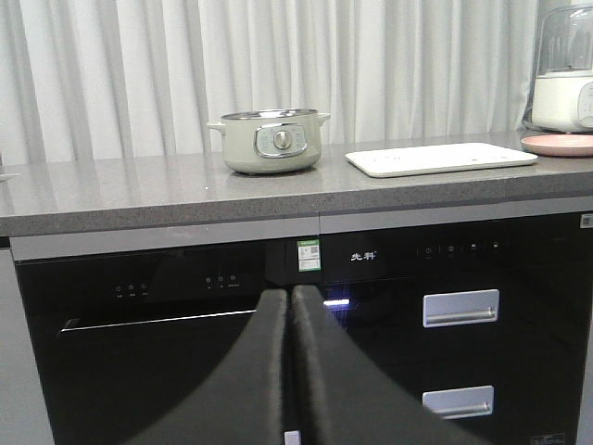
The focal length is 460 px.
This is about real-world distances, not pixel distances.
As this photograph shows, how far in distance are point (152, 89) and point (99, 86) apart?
0.159m

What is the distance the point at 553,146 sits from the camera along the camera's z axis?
1027 millimetres

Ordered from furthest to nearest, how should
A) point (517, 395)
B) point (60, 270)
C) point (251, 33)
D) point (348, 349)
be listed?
point (251, 33) → point (517, 395) → point (60, 270) → point (348, 349)

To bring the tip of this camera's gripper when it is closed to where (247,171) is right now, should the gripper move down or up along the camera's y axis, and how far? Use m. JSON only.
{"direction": "up", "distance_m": 0.105}

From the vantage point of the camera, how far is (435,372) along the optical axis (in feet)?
3.319

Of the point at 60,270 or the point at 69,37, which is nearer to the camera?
the point at 60,270

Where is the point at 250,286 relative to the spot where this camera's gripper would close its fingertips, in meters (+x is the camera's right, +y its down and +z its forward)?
(-0.068, 0.134, 0.806)

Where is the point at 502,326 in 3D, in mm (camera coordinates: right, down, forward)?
(470, 262, 994)

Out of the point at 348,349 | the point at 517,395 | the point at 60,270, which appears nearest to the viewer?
the point at 348,349

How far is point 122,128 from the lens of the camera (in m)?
1.475

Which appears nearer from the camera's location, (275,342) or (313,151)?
(275,342)

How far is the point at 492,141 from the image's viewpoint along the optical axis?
1.331 metres

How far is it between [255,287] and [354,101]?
2.599 ft

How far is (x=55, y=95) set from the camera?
1.410m

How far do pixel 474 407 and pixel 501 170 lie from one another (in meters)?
0.538

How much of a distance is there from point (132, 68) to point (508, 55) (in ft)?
3.862

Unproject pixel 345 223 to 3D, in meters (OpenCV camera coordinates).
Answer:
(0.120, 0.038, 0.904)

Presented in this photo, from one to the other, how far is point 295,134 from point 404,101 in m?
0.622

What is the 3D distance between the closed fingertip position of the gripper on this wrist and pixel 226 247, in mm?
791

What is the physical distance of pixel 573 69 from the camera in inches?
53.34

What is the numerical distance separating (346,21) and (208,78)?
1.505ft

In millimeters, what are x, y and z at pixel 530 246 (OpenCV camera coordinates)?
(506, 85, 948)

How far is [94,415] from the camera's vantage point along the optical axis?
0.963 meters

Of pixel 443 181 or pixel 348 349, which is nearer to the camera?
pixel 348 349

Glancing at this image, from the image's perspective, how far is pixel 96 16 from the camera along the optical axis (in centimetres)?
135.8

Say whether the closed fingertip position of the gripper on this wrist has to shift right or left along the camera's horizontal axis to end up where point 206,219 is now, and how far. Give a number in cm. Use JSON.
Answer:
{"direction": "left", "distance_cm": 15.0}

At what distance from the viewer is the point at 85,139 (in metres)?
1.467
